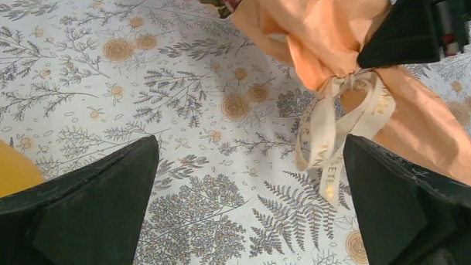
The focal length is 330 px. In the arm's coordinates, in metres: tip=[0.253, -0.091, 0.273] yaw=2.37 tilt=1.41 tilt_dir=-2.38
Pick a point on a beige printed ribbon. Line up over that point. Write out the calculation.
Beige printed ribbon: pixel (325, 130)
Going straight down, the gripper lands at: (205, 235)
Offset right in the image ~ 0.099 m
Offset up in the image ~ 0.080 m
Image right, in the arm's axes = (cos(yaw), sin(yaw)) = (cos(2.37), sin(2.37)) = (-0.717, 0.697)
Image up, in the arm's axes = (-sin(yaw), cos(yaw)) = (-0.697, -0.717)
Move = offset right * image right + offset up * image up = 0.099 * (-0.717, 0.697) + 0.080 * (-0.697, -0.717) = (-0.127, 0.012) m
Goal = tip + move = (0.253, -0.091) + (-0.127, 0.012) = (0.126, -0.079) m
Distance to move = sqrt((-0.127)**2 + 0.012**2) = 0.128 m
Lined up already (within 0.02 m)? 0.128 >= 0.02, so no
